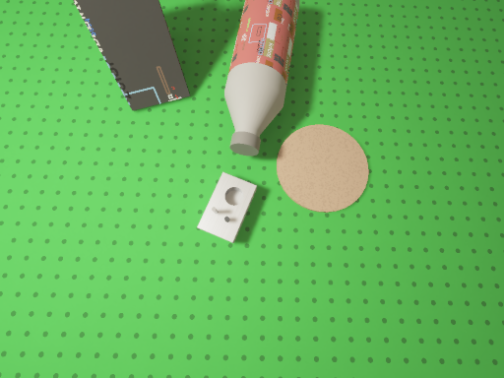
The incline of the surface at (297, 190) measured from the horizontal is 0 degrees.
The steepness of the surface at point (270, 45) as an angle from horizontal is 15 degrees.
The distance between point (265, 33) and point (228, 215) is 185 mm.
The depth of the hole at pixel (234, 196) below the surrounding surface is 14 mm.
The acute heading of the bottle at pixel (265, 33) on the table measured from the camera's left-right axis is 80 degrees.
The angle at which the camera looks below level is 76 degrees.
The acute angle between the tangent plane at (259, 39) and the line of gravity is 84 degrees.
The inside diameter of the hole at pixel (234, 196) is 19 mm.
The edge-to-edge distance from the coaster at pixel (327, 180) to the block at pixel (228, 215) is 28 mm.
